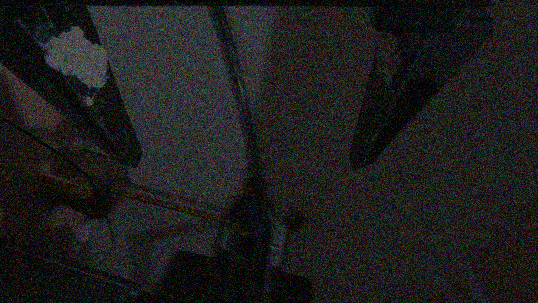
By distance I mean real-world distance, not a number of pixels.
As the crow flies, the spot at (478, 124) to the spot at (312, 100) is 258 mm.
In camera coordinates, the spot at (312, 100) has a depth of 449 mm.
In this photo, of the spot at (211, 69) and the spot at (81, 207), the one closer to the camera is the spot at (211, 69).
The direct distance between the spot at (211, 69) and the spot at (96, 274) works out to 385 mm.
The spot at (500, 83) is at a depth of 388 mm.
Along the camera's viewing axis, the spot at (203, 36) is 429 mm out.
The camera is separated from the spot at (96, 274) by 443 mm.
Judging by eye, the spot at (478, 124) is 422 mm from the camera.
